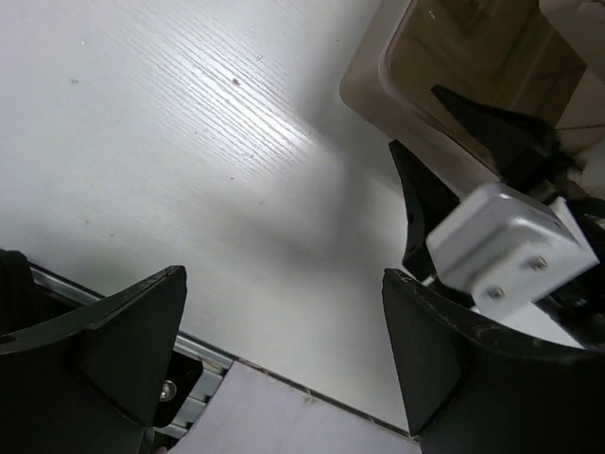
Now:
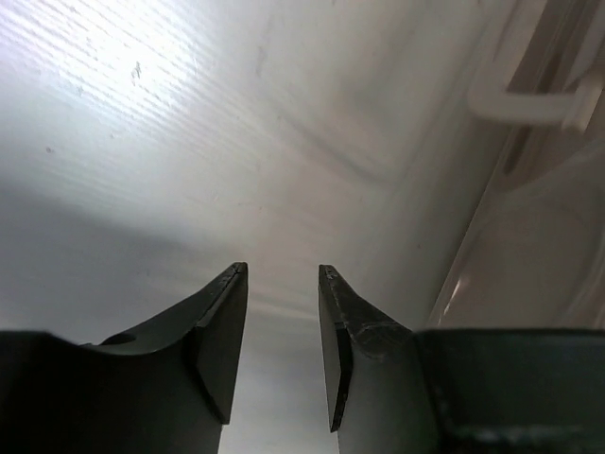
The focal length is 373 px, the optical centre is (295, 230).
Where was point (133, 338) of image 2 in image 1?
on the gripper
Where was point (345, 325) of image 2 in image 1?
on the gripper
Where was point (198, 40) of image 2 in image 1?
out of view
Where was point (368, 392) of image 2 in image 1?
on the gripper
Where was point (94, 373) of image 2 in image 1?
on the gripper
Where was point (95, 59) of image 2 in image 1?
out of view
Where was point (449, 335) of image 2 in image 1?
on the gripper
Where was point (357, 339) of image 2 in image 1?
on the gripper
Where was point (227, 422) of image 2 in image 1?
on the gripper
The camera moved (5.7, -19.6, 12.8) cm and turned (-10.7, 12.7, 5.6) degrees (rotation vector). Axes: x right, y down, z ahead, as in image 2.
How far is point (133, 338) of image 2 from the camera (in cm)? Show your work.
Match in image 1: it moves with the camera, so can't triangulate
Estimated depth: about 7.5 cm
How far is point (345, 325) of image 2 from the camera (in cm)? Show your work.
Match in image 1: it moves with the camera, so can't triangulate
Estimated depth: about 8.4 cm
